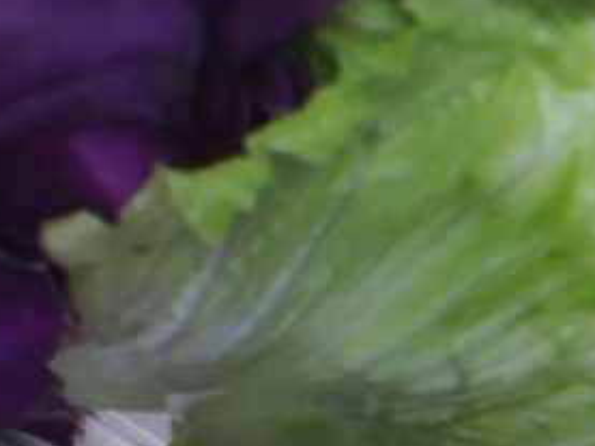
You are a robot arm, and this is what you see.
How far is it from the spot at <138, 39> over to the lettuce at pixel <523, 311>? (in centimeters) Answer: Roughly 4.9 cm.
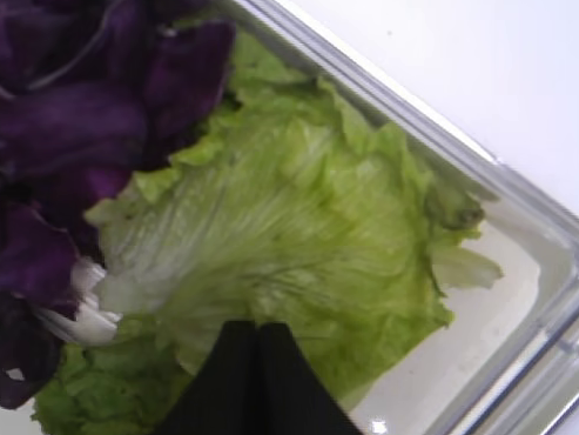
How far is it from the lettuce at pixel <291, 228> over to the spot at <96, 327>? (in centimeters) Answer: Roughly 7.6 cm.
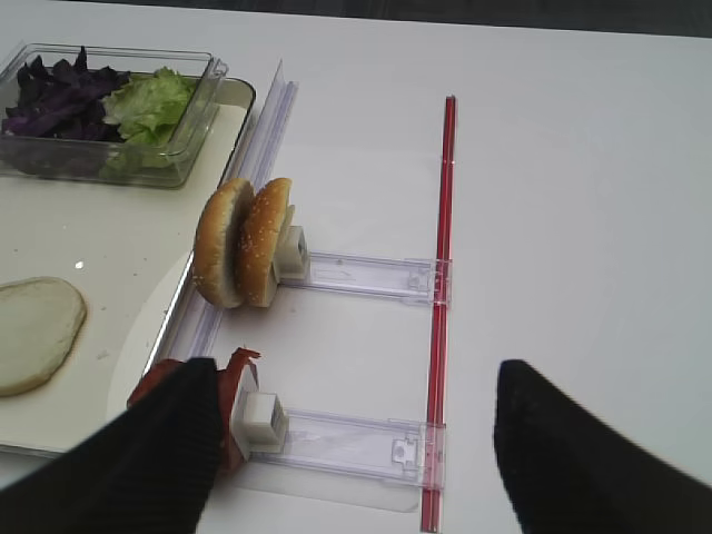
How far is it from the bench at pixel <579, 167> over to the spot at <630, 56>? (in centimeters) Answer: Roughly 19.4 cm.
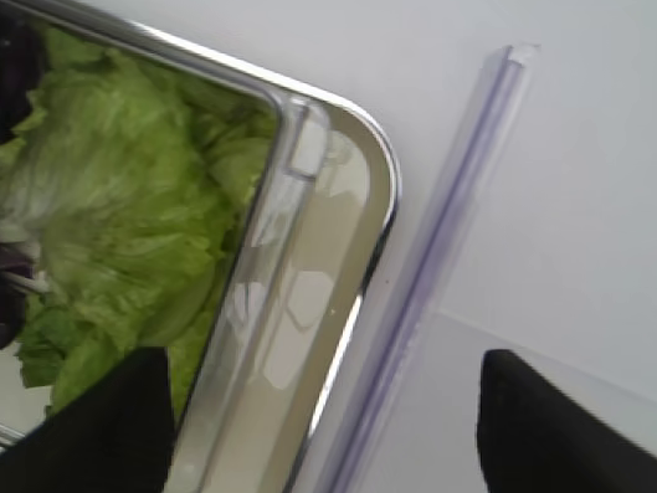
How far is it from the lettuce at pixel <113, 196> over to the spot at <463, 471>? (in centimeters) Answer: Roughly 16.3 cm.
